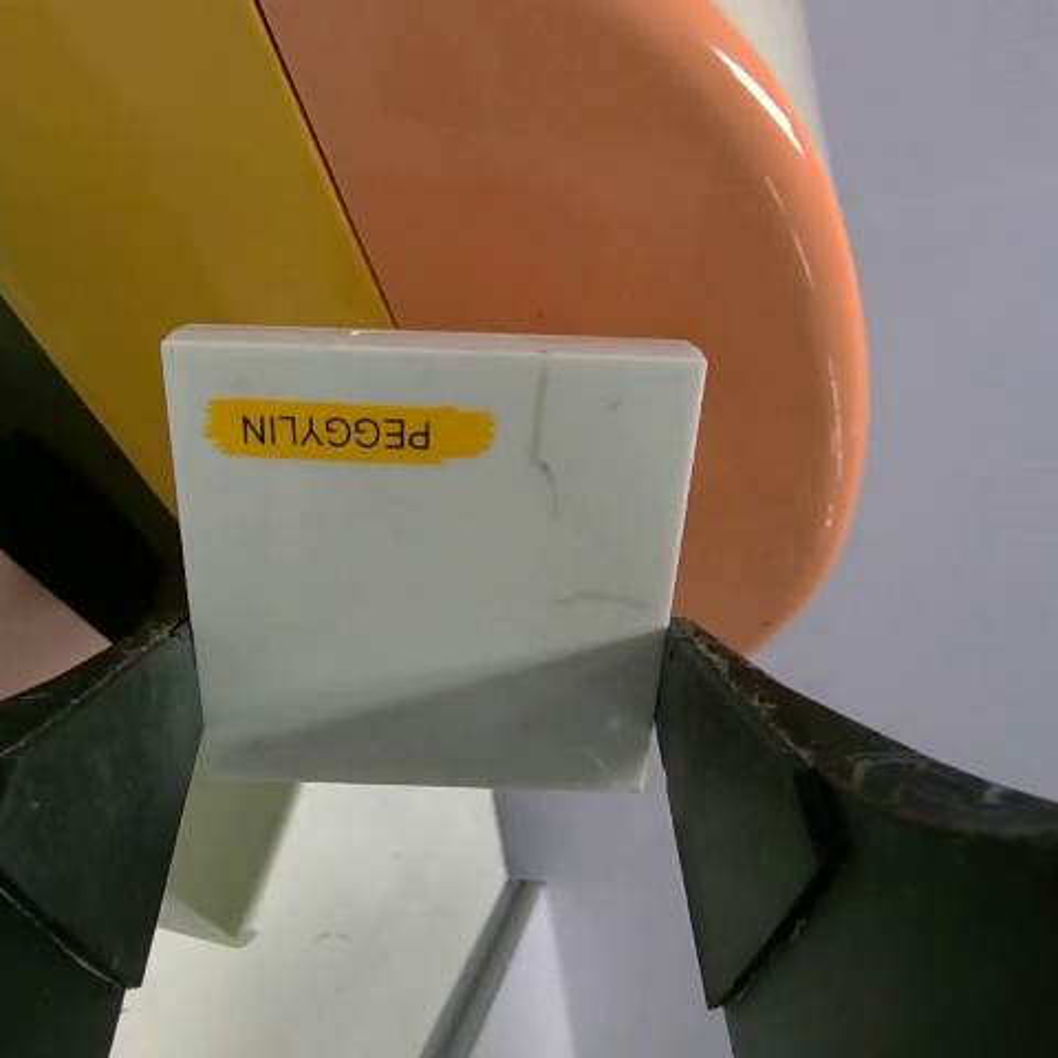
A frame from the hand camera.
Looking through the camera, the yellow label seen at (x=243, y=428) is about 0.122 metres away.
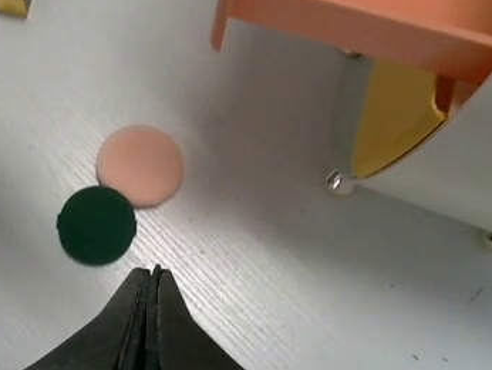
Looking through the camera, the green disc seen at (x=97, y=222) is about 0.377 metres away.
